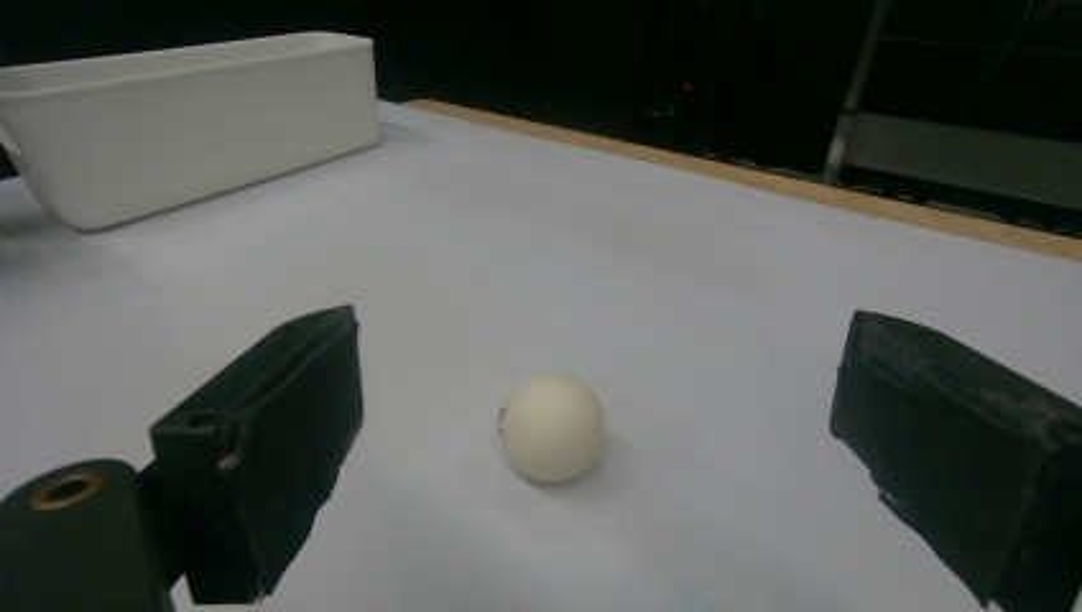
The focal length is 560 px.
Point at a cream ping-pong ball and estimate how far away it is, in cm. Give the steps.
Position in the image: (549, 414)
Endpoints: (552, 376), (552, 480)
Span in pixels = 480 − 376 = 104 px
Actual span ≈ 3.7 cm
Depth = focal length × actual span / span in pixels = 560 × 3.7 / 104 = 19.9 cm
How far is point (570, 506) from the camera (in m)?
0.203
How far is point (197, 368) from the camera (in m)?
0.266
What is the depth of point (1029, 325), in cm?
29.7
